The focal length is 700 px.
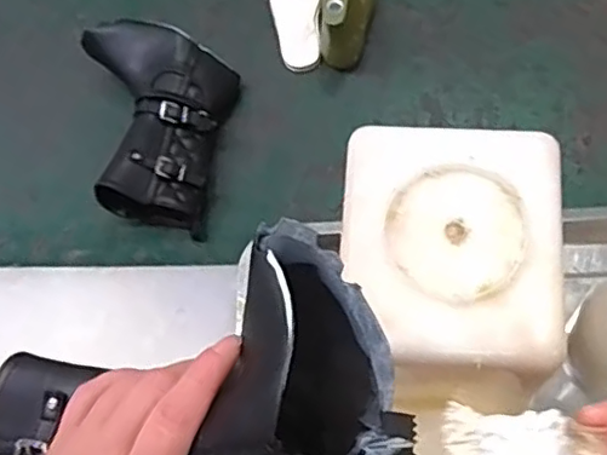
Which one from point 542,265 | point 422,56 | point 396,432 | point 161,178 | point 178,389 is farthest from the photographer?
point 422,56

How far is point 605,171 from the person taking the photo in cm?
65.9

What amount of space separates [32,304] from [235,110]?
273 mm

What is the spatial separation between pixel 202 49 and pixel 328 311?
474 millimetres

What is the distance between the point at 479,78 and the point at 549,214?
0.360m

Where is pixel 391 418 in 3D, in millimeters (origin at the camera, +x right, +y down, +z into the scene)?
(42, 90, 322)

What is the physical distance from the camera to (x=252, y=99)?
73.8 cm

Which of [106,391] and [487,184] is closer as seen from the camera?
[106,391]

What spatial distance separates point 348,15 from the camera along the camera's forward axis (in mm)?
730

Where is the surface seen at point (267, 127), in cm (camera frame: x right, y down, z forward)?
(-3.4, -9.9, 71.7)

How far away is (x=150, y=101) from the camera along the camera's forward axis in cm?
70.6

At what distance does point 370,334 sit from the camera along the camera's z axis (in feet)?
1.077

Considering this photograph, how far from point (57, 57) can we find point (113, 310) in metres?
0.329

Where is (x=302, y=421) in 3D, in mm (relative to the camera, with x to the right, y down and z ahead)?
(0, 93, 332)

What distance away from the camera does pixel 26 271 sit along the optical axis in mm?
628

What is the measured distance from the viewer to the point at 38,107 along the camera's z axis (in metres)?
0.760

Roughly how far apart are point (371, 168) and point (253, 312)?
0.158m

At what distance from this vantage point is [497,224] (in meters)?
0.396

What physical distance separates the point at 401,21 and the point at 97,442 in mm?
590

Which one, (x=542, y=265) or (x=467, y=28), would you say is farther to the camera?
(x=467, y=28)

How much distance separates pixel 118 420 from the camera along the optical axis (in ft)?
0.952

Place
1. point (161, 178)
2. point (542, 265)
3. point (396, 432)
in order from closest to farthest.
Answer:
point (396, 432) < point (542, 265) < point (161, 178)

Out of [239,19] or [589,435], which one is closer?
[589,435]
